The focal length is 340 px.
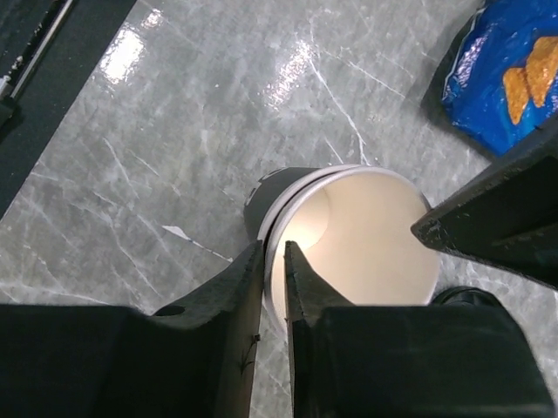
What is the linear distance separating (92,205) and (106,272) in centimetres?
5.6

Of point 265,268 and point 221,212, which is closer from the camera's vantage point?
point 265,268

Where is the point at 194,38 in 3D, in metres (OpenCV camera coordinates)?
(-0.073, -0.135, 0.273)

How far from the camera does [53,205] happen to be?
0.865 feet

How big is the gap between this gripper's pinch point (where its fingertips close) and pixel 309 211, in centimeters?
7.8

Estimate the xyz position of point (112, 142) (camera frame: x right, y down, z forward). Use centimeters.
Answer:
(-13.6, -5.1, 26.8)

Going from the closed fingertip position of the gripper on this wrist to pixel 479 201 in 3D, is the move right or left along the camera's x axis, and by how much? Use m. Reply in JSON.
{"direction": "right", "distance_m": 0.075}

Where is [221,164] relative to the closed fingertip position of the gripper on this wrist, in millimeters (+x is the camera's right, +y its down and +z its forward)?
(-50, -55, 147)

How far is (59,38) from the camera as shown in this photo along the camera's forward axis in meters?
0.25

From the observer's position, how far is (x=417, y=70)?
0.34 m

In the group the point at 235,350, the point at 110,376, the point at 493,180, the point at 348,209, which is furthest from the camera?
the point at 348,209

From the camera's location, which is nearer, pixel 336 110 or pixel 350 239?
pixel 350 239

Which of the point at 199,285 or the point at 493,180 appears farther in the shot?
the point at 199,285

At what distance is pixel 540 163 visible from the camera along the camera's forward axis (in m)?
0.10

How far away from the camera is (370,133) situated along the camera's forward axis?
333 mm

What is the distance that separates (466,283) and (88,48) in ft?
1.46

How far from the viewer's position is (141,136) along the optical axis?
27.4cm

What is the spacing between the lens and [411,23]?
1.070 ft

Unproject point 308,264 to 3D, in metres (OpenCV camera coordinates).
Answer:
(0.008, 0.019, 0.114)

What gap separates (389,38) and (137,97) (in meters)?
0.23

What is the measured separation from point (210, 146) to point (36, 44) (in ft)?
0.46

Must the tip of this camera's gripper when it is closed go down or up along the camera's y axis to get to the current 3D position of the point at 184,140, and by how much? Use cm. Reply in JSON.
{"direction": "up", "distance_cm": 7.4}

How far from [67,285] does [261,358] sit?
0.19m

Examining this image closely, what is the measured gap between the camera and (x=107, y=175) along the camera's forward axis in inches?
10.68

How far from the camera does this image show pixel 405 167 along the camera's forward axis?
35.2 centimetres

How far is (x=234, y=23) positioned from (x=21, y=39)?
15.3 centimetres

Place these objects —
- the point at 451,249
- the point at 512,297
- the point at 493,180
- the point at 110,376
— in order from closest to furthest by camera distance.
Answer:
1. the point at 110,376
2. the point at 493,180
3. the point at 451,249
4. the point at 512,297
